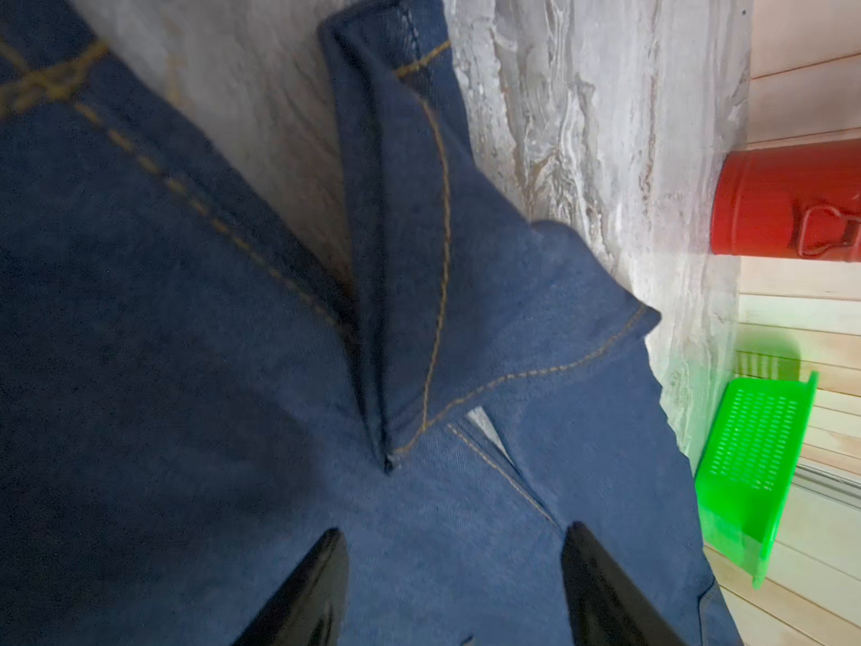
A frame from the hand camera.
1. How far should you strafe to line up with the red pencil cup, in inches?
11.3 inches right
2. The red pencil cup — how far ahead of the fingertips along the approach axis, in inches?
9.3 inches
